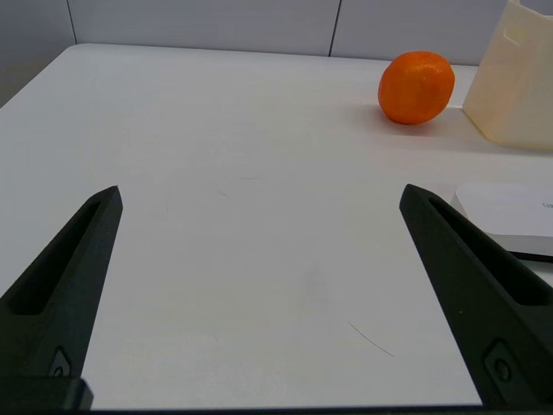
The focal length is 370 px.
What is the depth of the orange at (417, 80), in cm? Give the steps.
Real span ≈ 7.7 cm
Opposite edges: (406, 124), (425, 51)
Span in pixels = √((425 − 406)² + (124 − 51)²) = 75 px
Depth = focal length × real span / span in pixels = 370 × 7.7 / 75 = 38.0 cm
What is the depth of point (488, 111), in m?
0.408
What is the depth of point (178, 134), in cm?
38.6
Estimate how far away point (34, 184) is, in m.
0.311
